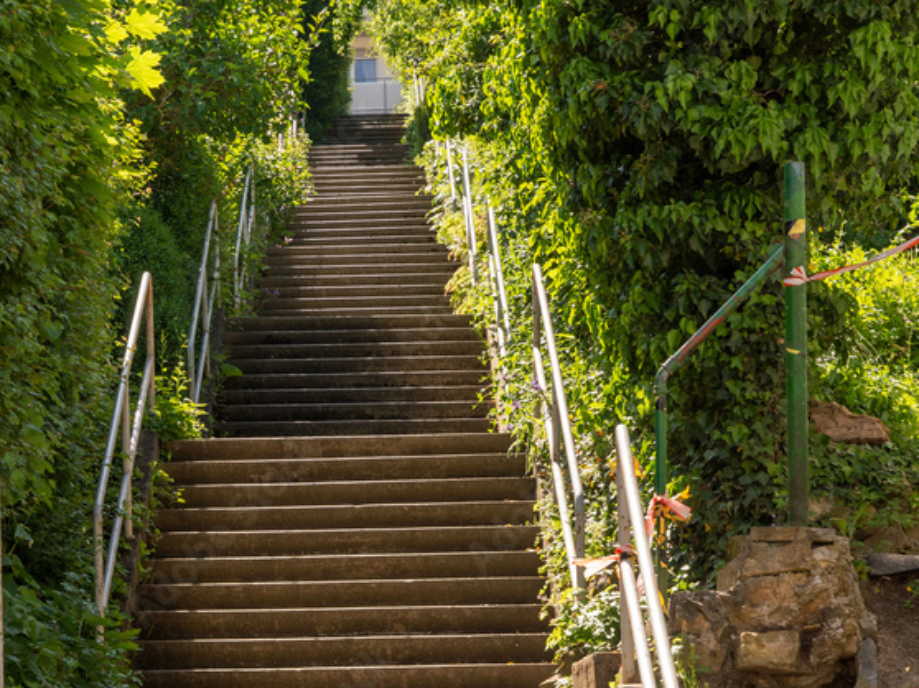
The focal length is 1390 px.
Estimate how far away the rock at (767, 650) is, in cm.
530.7
